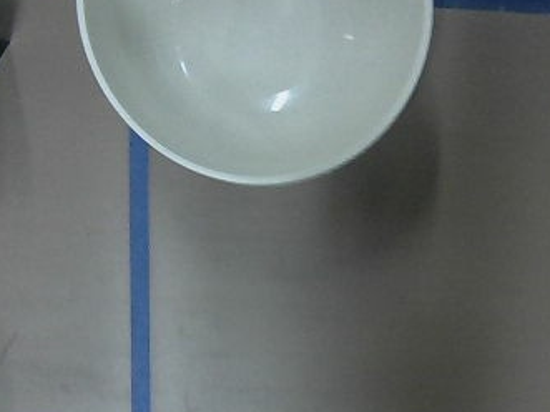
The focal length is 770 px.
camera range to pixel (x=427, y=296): 41.0 cm.
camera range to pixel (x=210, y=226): 41.3 cm.
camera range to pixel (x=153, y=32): 39.4 cm.
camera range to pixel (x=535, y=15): 40.4 cm.
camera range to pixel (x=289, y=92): 40.5 cm.
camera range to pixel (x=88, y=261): 41.5 cm.
